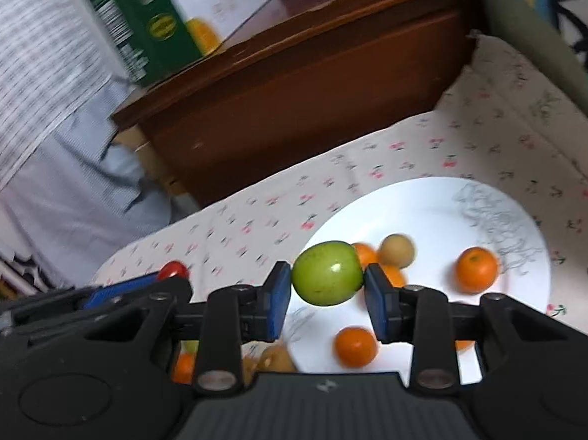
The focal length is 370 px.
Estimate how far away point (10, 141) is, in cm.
50.5
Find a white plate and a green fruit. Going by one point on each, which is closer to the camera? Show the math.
White plate: pixel (448, 216), depth ≈ 30.0 cm
Green fruit: pixel (326, 275), depth ≈ 14.0 cm
Depths: 14.0 < 30.0
Closer to the camera: green fruit
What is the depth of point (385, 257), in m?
0.275
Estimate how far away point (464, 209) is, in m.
0.295
